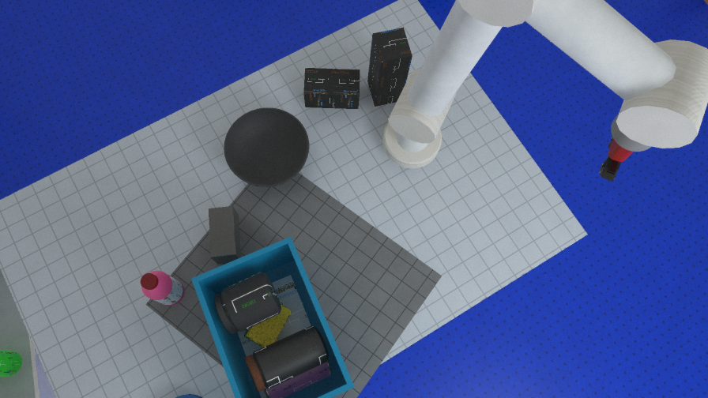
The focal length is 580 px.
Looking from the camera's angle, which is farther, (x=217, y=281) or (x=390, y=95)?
(x=390, y=95)

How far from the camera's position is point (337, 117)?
1369 mm

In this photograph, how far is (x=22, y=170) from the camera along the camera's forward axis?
2077 mm

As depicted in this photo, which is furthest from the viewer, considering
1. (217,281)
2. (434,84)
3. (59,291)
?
(59,291)

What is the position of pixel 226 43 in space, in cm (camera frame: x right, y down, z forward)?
(-49.7, -60.8, 225.3)

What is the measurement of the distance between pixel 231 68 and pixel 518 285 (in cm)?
133.5

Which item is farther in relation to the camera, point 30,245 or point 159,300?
point 30,245

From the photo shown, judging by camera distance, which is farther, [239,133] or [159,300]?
[239,133]

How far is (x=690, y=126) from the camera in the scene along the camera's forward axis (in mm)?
764

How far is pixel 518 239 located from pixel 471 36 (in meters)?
0.594

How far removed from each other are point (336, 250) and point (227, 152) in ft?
1.066

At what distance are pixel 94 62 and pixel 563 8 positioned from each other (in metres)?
1.965

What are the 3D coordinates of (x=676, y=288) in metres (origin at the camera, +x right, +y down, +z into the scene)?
(1.129, 0.314, 2.020)

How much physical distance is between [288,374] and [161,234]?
0.449m

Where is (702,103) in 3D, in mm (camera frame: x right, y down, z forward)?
(465, -128, 770)

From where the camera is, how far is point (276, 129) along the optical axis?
1.340m

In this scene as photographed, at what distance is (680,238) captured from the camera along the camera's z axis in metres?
2.074

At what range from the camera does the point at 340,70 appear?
1.324 metres

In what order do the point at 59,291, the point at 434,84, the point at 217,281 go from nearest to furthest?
the point at 434,84 → the point at 217,281 → the point at 59,291

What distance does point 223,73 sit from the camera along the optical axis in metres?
2.214

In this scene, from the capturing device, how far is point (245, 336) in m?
1.144

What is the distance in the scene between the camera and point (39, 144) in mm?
2107

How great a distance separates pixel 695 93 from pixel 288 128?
827mm
